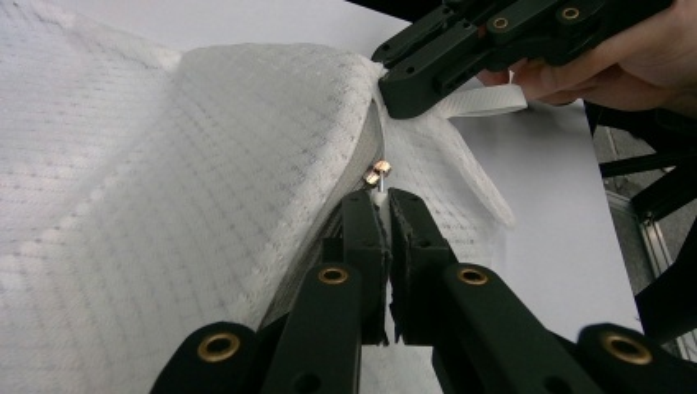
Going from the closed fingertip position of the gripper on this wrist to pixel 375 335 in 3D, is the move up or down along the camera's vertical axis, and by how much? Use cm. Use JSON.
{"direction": "down", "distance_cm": 2.2}

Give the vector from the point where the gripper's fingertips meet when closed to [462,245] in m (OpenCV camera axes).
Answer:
(0.044, 0.015, 0.053)

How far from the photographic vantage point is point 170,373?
0.049m

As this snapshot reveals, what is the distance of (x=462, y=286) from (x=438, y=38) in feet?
0.389

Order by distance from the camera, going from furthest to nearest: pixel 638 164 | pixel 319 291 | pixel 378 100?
1. pixel 638 164
2. pixel 378 100
3. pixel 319 291

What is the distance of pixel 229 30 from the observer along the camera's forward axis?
22.9 centimetres

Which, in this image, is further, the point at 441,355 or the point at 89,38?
the point at 89,38

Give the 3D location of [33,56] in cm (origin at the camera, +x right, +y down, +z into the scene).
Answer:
(-15.8, -7.1, 17.8)

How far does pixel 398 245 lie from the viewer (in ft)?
0.273

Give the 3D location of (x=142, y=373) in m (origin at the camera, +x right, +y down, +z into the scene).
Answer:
(-0.065, 0.055, 0.111)

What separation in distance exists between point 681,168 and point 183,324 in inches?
55.57

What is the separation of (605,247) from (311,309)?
0.626 feet

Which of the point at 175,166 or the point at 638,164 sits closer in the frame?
the point at 175,166

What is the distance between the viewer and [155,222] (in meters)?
0.140

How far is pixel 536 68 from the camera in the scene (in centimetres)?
17.5

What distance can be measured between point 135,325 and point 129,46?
15.8 cm

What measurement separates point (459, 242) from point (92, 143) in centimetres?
17.1

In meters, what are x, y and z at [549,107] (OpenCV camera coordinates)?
(0.145, -0.065, 0.255)

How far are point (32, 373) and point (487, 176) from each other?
8.02 inches

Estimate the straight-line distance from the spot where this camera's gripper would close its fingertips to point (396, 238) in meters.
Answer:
0.029

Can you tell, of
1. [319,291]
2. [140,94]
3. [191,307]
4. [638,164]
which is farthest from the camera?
[638,164]

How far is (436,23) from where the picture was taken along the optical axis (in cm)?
15.7

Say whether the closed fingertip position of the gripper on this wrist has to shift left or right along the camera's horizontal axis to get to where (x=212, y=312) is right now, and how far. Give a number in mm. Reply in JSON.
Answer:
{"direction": "left", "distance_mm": 48}

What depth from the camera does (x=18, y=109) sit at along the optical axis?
6.21 inches

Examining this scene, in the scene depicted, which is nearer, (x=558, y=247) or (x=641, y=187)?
(x=558, y=247)

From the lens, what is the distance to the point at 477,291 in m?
0.065

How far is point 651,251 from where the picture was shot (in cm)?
109.2
